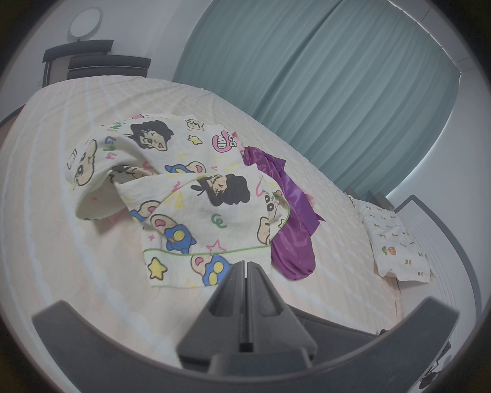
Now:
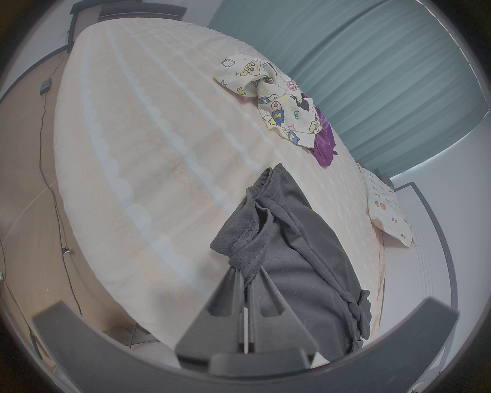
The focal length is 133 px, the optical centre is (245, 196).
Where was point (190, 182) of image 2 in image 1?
out of view
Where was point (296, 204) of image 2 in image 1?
out of view
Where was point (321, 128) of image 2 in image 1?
[287, 216]
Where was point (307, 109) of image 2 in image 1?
[243, 198]
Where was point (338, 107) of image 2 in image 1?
[314, 137]
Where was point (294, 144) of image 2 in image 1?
hidden
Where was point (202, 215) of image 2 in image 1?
out of view
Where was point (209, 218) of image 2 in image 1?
out of view
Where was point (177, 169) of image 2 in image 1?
out of view
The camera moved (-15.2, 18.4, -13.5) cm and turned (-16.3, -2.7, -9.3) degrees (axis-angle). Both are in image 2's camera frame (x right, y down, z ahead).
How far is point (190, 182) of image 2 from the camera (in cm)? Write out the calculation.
Same point in image 1: out of view, so can't triangulate
Estimated depth ≈ 13.1 cm
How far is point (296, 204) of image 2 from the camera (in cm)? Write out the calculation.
Same point in image 1: out of view, so can't triangulate
Estimated depth ≈ 18.9 cm
